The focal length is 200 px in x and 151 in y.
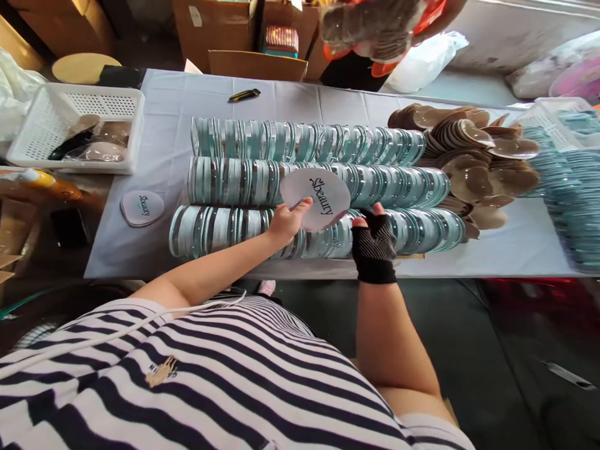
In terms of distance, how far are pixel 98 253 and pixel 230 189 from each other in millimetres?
499

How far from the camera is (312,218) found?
1.281 ft

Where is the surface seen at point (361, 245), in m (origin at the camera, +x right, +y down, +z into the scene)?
(0.091, 0.042, 0.331)

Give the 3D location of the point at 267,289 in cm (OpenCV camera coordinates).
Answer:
(-20.9, 54.6, 125.3)

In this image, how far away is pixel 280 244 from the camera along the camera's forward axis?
0.360 meters

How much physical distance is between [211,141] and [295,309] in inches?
56.21

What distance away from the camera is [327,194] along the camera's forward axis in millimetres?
389

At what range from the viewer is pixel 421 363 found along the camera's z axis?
31.3 cm

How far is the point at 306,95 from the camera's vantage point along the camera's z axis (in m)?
0.934

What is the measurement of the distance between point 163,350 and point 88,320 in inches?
3.40

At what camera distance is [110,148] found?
48.2cm

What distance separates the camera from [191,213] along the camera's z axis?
1.232 ft

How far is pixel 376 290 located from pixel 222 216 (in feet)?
1.047

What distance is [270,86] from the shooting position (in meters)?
0.882

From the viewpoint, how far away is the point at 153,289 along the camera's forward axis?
23.9 cm

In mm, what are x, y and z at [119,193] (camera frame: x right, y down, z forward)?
(-598, -139, 547)

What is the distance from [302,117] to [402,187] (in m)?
0.651
